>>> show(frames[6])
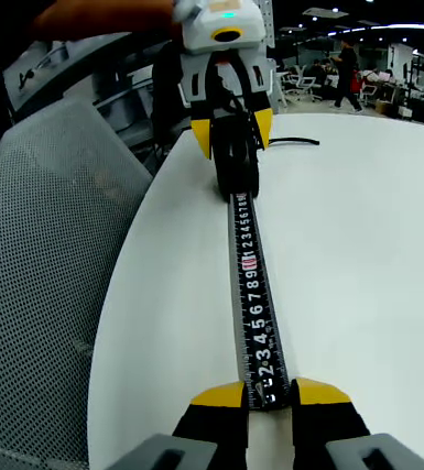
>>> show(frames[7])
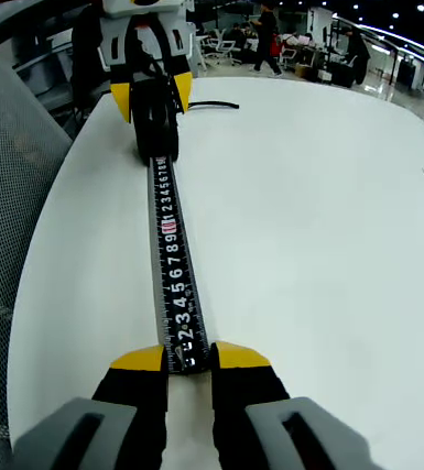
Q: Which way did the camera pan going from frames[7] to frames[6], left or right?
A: Left.
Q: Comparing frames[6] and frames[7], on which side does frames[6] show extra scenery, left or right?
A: Left.
